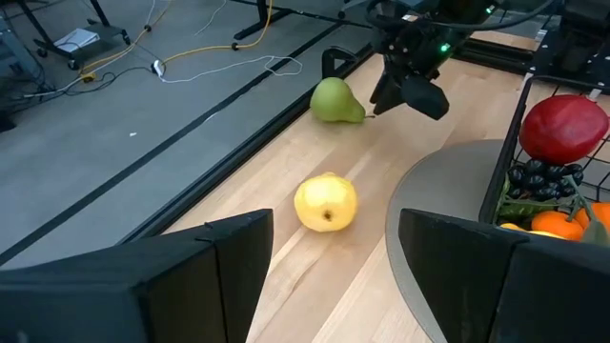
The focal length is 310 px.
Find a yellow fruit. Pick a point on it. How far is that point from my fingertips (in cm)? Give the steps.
Where the fingertips would meet: at (336, 229), depth ≈ 11.0 cm
Yellow fruit: at (325, 196), depth ≈ 39.0 cm
Forward = object depth - fingertip depth = 39.0 - 11.0 = 28.0 cm
Right of the fingertips ≈ 1.2 cm
Down from the fingertips ≈ 0.8 cm
Distance = √(forward² + right² + down²) = √(28.0² + 1.2² + 0.8²) = 28.0 cm
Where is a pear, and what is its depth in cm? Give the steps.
Position in the image: (335, 105)
Edges: (311, 98), (357, 100)
Apparent size = √((357 - 311)² + (100 - 98)²) = 46 px
Real size ≈ 8.6 cm
Distance from the camera = focal length · real size / apparent size = 310 · 8.6 / 46 = 58.0 cm
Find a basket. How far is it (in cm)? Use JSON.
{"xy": [596, 182], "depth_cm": 45.2}
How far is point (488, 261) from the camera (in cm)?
6.2
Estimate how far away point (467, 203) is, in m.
0.45
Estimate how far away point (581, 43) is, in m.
0.60
